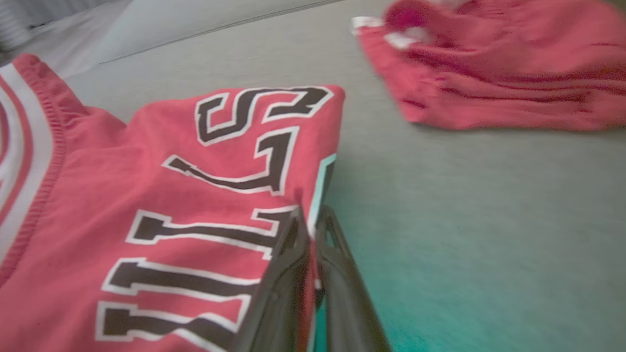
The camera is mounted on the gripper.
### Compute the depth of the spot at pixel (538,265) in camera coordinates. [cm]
The camera is 10.7 centimeters from the spot at pixel (538,265).

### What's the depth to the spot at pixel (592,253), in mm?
107 millimeters or so.

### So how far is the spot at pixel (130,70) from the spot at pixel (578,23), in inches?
About 14.2 inches, straight-line.

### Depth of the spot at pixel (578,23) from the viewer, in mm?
The camera is 154 millimeters from the spot at pixel (578,23).

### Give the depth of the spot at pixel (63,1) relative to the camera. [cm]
Looks like 275.9 centimeters.

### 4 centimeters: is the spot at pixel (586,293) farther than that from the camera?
Yes

